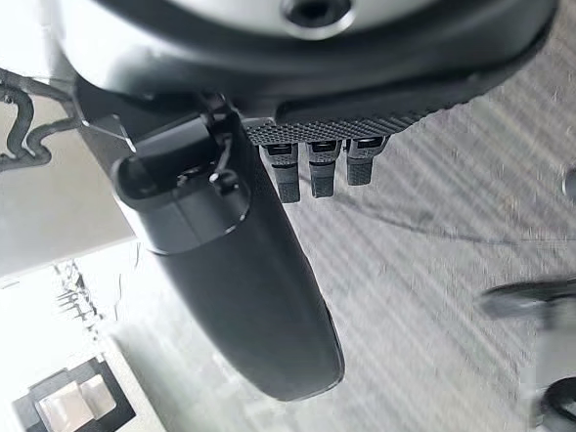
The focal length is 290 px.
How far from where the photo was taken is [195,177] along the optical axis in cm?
6.5

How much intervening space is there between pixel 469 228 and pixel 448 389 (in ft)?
1.270

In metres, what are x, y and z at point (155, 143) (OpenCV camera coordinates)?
(-0.029, -0.016, 0.064)

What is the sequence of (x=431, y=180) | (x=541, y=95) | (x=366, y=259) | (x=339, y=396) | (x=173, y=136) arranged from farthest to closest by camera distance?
(x=339, y=396) → (x=366, y=259) → (x=431, y=180) → (x=541, y=95) → (x=173, y=136)

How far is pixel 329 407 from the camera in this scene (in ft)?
3.052

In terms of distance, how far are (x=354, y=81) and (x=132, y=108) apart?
47 millimetres

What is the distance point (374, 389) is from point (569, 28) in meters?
0.859

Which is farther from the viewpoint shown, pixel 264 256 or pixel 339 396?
pixel 339 396

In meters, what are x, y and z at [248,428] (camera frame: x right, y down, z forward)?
(-0.175, 0.944, 1.288)

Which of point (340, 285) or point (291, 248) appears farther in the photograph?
point (340, 285)

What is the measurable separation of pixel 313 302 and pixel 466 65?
0.253 feet

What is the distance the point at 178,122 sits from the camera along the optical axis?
0.207 ft

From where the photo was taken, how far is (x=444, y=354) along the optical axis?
660mm

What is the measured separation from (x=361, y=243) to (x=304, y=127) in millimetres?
645

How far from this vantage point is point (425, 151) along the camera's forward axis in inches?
23.05

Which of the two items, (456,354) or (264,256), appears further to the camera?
(456,354)

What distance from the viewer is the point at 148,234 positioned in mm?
64

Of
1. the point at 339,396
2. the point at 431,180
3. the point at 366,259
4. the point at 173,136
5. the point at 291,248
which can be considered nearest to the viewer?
the point at 173,136

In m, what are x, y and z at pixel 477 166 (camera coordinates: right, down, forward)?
(0.344, -0.089, 0.542)

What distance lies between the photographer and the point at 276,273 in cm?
8.1

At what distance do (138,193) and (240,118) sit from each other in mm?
29

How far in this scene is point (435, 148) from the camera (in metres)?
0.574

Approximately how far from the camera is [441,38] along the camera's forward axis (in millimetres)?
58
